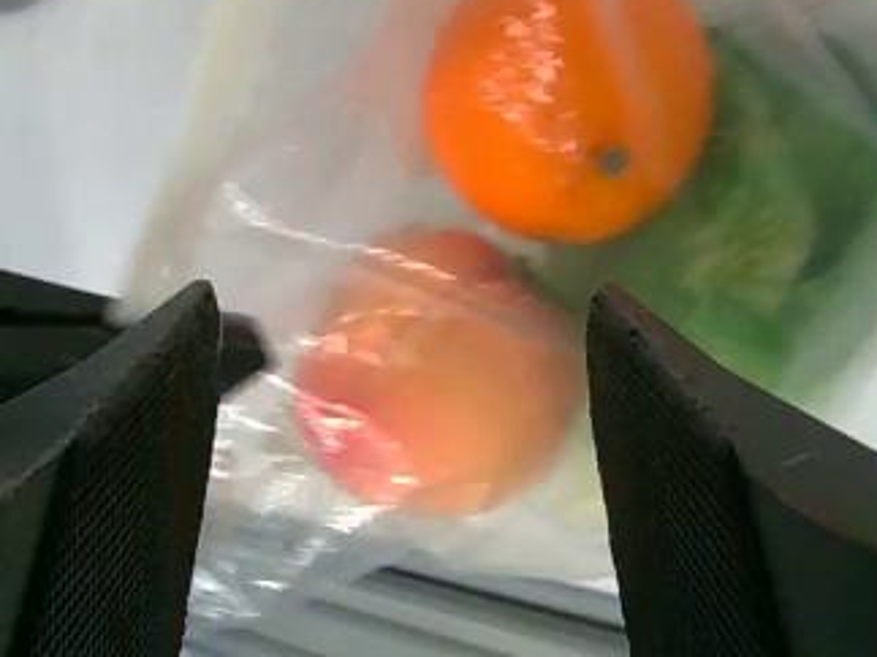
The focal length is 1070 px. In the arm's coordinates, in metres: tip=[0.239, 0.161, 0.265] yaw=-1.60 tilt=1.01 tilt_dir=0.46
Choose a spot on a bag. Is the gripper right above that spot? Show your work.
Bag: at (509, 80)
Spot straight below the gripper: (804, 264)
Error right in the image ≈ -0.055 m
Error up in the image ≈ 0.050 m
Image right, in the arm's axes = (cos(yaw), sin(yaw)) = (cos(-1.60), sin(-1.60)) = (-0.029, -1.000)
Image up, in the arm's axes = (-sin(yaw), cos(yaw)) = (1.000, -0.029)
Move = error right × image right + error up × image up = -0.055 × (-0.029, -1.000) + 0.050 × (1.000, -0.029) = (0.052, 0.054) m
Goal = tip + move = (0.239, 0.161) + (0.052, 0.054) = (0.291, 0.215) m
Length of the move = √(0.052² + 0.054²) = 0.075 m
Lined up (within 0.02 m)? 0.075 ≥ 0.02, so no
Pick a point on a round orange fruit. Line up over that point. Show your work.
Round orange fruit: at (568, 101)
Spot straight below the gripper: (804, 264)
Error right in the image ≈ -0.041 m
Error up in the image ≈ 0.045 m
Image right, in the arm's axes = (cos(yaw), sin(yaw)) = (cos(-1.60), sin(-1.60)) = (-0.029, -1.000)
Image up, in the arm's axes = (-sin(yaw), cos(yaw)) = (1.000, -0.029)
Move = error right × image right + error up × image up = -0.041 × (-0.029, -1.000) + 0.045 × (1.000, -0.029) = (0.046, 0.040) m
Goal = tip + move = (0.239, 0.161) + (0.046, 0.040) = (0.285, 0.201) m
Length of the move = √(0.046² + 0.040²) = 0.061 m
Lined up before the move (within 0.02 m)? 0.061 ≥ 0.02, so no
